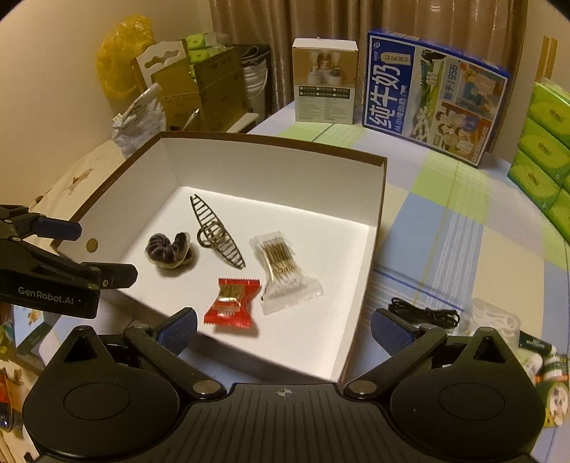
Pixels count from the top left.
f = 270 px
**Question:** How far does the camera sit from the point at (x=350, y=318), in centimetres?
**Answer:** 28.7 cm

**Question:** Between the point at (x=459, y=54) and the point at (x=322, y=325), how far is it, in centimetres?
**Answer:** 51.1 cm

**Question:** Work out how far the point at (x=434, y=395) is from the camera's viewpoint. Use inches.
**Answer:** 1.9 in

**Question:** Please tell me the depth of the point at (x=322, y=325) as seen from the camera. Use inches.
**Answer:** 11.3 in

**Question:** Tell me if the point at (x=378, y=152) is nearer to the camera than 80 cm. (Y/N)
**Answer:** Y

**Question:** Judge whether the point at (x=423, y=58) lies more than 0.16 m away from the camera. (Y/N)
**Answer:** Y

